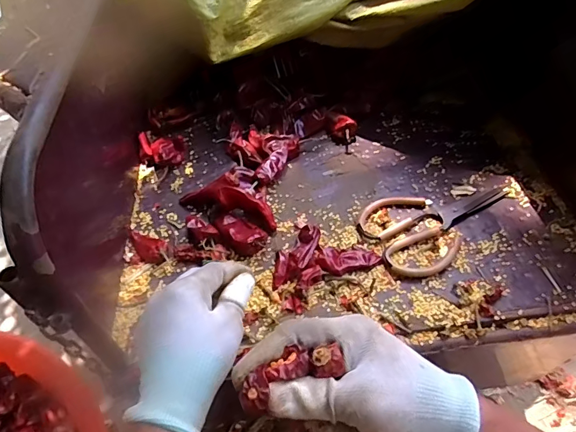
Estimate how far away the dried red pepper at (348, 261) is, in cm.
48.1
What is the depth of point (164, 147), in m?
0.59
